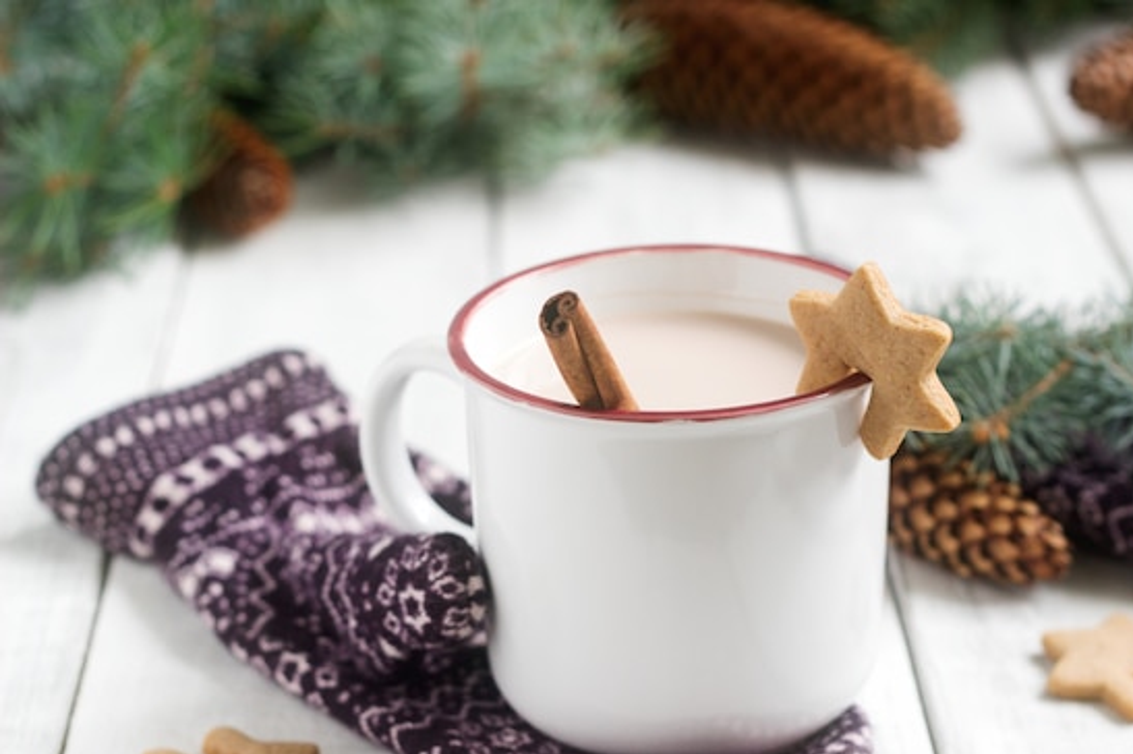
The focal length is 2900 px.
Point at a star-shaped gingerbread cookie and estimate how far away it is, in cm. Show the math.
Location: (877, 357)
Edge pixels: (819, 291), (935, 429)
Span in pixels = √((935 - 819)² + (429 - 291)²) = 180 px
Physical span ≈ 3.5 cm
Distance from the camera = focal length · physical span / span in pixels = 2900 · 3.5 / 180 = 56.4 cm
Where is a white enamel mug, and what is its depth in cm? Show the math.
Location: (655, 520)
Edge pixels: (481, 293), (817, 728)
Span in pixels = √((817 - 481)² + (728 - 293)²) = 550 px
Physical span ≈ 10.9 cm
Distance from the camera = focal length · physical span / span in pixels = 2900 · 10.9 / 550 = 57.5 cm
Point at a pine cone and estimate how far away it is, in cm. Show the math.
Location: (972, 523)
Edge pixels: (891, 483), (1069, 566)
Span in pixels = √((1069 - 891)² + (566 - 483)²) = 196 px
Physical span ≈ 4.5 cm
Distance from the camera = focal length · physical span / span in pixels = 2900 · 4.5 / 196 = 66.6 cm
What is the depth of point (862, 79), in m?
0.910
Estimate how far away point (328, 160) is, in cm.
94.4
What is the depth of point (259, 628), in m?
0.633
